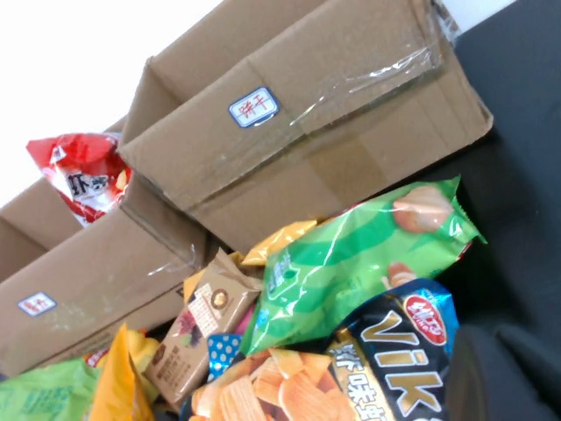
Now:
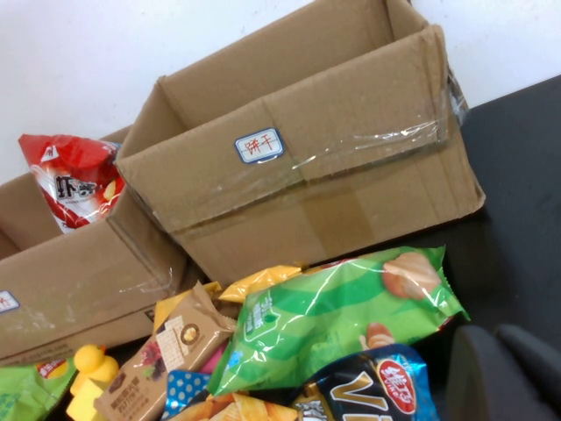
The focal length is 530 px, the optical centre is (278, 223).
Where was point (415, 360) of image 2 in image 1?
[439, 292]
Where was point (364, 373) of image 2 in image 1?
[391, 312]
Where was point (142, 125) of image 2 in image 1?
[137, 110]
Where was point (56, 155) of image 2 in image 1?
[63, 155]
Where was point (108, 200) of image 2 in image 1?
[121, 190]
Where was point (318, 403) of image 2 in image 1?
[351, 346]
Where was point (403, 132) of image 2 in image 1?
[395, 66]
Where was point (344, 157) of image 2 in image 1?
[340, 103]
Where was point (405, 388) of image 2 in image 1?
[433, 321]
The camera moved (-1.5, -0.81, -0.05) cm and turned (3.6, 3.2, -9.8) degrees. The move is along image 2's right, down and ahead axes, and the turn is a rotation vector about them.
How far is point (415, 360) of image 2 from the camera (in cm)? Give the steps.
In image 1: (439, 292)
Lens distortion: small
With the camera's turn undone = (439, 292) rotated by (-3.6, -3.2, 9.8) degrees = (392, 349)
Shift in x = 392 − 415 = -23 px
Pixels from centre = 392 − 278 = 114 px
Depth = (focal length × move right − pixels from centre × move ahead) / shift = (530 × (-1.5) − 114 × (-0.05)) / (-23) = (-795 − (-5.7)) / (-23) = -789.3 / (-23) = 34.3 cm
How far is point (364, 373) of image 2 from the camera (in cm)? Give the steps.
In image 1: (391, 312)
Lens distortion: small
With the camera's turn undone = (391, 312) rotated by (-3.6, -3.2, 9.8) degrees = (342, 361)
Shift in x = 342 − 364 = -22 px
Pixels from centre = 342 − 278 = 64 px
Depth = (focal length × move right − pixels from centre × move ahead) / shift = (530 × (-1.5) − 64 × (-0.05)) / (-22) = (-795 − (-3.2)) / (-22) = -791.8 / (-22) = 36.0 cm
